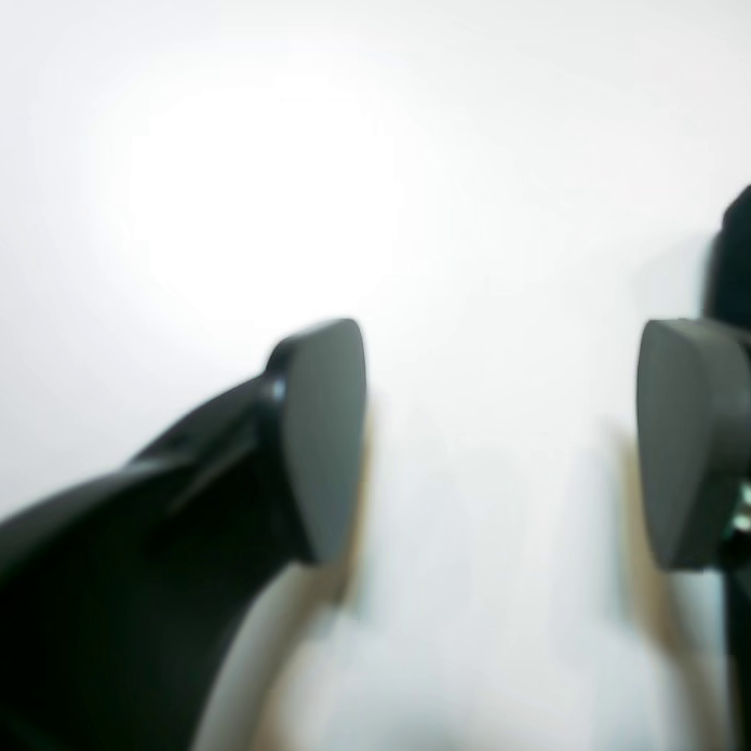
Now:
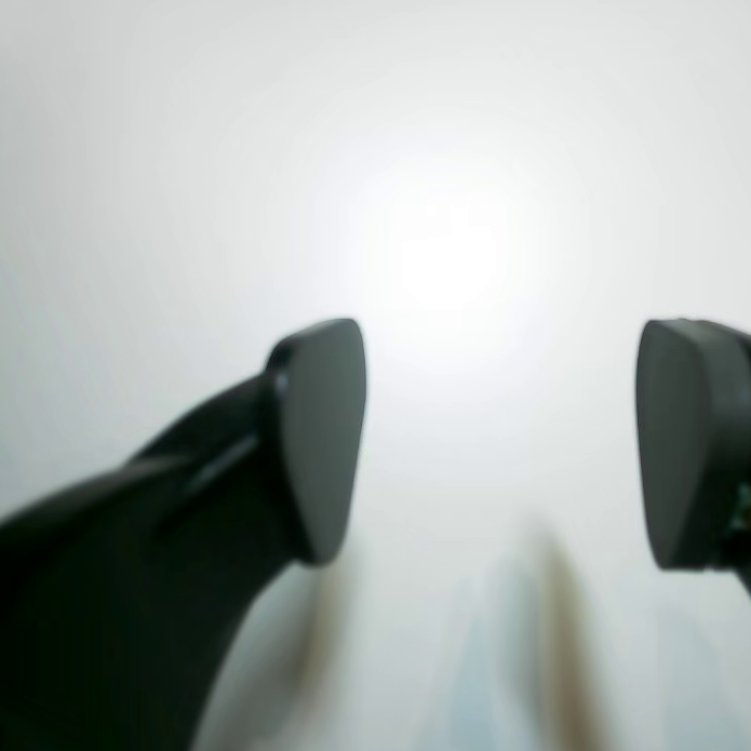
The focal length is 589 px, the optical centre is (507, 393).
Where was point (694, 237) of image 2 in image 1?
[202, 54]
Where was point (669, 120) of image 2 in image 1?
out of view
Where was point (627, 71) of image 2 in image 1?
out of view
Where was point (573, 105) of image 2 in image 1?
out of view
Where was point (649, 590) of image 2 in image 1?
hidden
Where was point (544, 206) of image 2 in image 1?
out of view
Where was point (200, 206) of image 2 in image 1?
out of view
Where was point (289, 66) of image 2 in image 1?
out of view
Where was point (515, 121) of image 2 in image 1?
out of view
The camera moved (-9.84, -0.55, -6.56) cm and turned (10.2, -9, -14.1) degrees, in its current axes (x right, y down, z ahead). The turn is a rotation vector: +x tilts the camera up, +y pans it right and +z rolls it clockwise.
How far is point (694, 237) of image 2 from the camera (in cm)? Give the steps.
Same point in image 1: (202, 54)
Lens distortion: small
Corrected for the turn = (202, 54) rotated by (-10.2, 9, 14.1) degrees = (396, 151)
Parallax in x = 396 - 694 = -298 px
Pixels from centre = 396 - 507 = -111 px
Depth = (focal length · move right - pixels from centre · move ahead) / parallax = (589 · (-9.84) - (-111) · (-6.56)) / (-298) = (-5795.76 - 728.16) / (-298) = -6523.92 / (-298) = 21.9 cm
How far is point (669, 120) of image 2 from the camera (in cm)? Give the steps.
Same point in image 1: out of view, so can't triangulate
Estimated depth ≈ 23.0 cm
